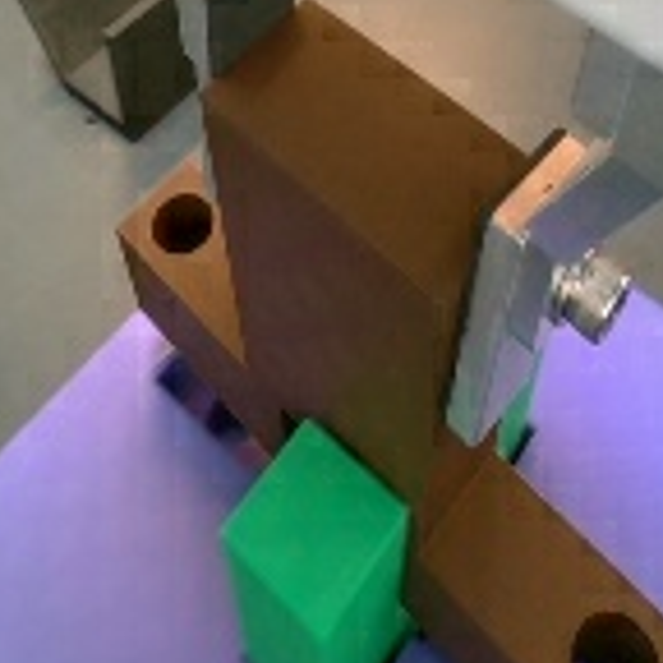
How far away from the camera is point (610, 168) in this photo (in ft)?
0.34

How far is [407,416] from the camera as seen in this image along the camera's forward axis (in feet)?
0.48

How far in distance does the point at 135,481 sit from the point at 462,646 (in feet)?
0.35

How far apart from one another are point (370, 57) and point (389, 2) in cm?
31.8

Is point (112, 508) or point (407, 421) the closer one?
point (407, 421)

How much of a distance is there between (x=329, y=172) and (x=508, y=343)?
1.60 inches

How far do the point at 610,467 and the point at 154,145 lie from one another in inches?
10.56

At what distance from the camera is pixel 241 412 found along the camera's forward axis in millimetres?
226

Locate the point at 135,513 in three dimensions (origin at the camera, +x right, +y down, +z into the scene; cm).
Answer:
(-6.1, 4.2, 21.9)

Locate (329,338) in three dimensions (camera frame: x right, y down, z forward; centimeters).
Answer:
(-0.1, 0.1, 15.7)

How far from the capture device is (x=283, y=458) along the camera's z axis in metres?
0.17

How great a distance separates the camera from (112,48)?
1.183 feet

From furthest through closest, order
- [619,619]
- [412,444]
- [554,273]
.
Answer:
[619,619], [412,444], [554,273]

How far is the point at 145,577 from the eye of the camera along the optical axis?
0.683ft

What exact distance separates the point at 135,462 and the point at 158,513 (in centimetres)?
1.7

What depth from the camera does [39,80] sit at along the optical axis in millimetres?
423

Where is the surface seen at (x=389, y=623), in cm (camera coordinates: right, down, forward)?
(1.5, 5.8, 18.6)

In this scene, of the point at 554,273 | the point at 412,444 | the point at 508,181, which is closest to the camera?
the point at 554,273

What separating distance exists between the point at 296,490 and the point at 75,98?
0.31 m

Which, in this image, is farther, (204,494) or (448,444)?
(204,494)

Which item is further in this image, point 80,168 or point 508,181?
point 80,168

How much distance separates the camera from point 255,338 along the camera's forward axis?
0.622ft

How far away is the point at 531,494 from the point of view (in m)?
0.19
